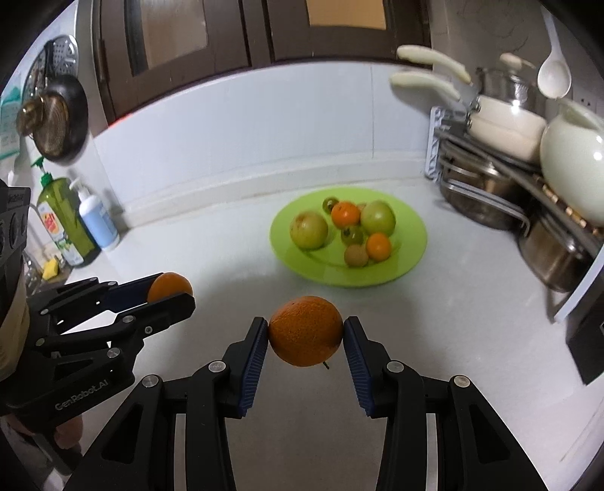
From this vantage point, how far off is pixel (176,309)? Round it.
5 in
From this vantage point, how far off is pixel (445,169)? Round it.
14 in
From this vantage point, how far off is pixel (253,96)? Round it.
13 in
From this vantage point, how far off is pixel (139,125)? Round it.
12 in
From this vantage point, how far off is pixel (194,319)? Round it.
10 in
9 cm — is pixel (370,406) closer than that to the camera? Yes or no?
yes
